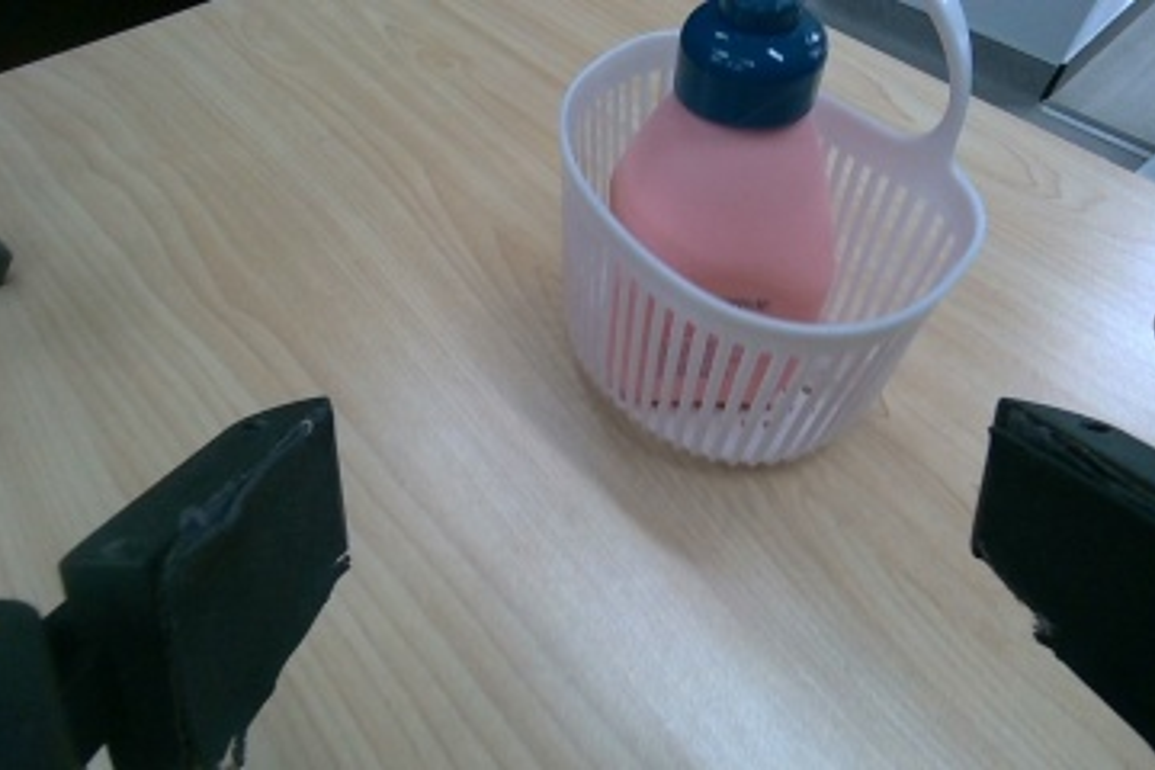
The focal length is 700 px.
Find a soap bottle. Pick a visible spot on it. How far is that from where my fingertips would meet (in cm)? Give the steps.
Where the fingertips would meet: at (650, 425), depth ≈ 11.2 cm
Soap bottle: at (723, 203), depth ≈ 18.9 cm
Forward = object depth - fingertip depth = 18.9 - 11.2 = 7.7 cm
Right of the fingertips ≈ 2.6 cm
Down from the fingertips ≈ -5.6 cm
Total distance = sqrt(forward^2 + right^2 + down^2) = sqrt(7.7^2 + 2.6^2 + (-5.6)^2) = 9.9 cm
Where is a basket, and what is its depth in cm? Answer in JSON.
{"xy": [797, 376], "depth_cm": 19.1}
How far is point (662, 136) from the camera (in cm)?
19.3
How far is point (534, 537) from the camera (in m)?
0.236
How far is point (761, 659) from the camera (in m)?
0.213
